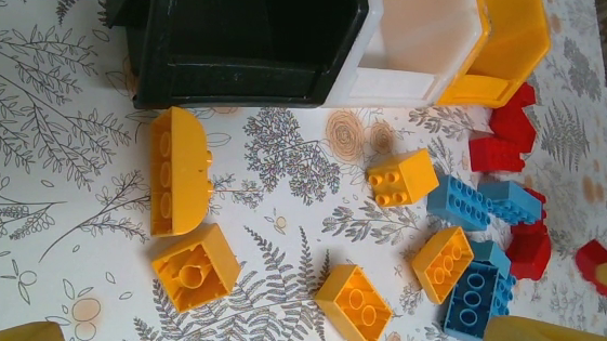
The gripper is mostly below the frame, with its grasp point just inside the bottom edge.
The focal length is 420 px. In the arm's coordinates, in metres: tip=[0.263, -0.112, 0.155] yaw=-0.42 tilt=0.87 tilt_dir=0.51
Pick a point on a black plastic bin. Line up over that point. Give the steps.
Black plastic bin: pixel (241, 9)
Spot straight below the gripper: (107, 303)
Error right in the picture ~ 0.070 m
Error up in the picture ~ 0.184 m
Picture right, in the arm's axes = (cos(yaw), sin(yaw)) = (cos(-0.42), sin(-0.42)) = (0.913, -0.408)
Picture up, in the arm's axes = (-sin(yaw), cos(yaw)) = (0.408, 0.913)
Move = error right * picture right + error up * picture up = 0.070 * (0.913, -0.408) + 0.184 * (0.408, 0.913) = (0.139, 0.139) m
New position = tip + move = (0.263, -0.112) + (0.139, 0.139) = (0.402, 0.027) m
Length of the move = sqrt(0.139**2 + 0.139**2) = 0.197 m
Lined up to begin with (within 0.02 m)? 0.197 >= 0.02, so no
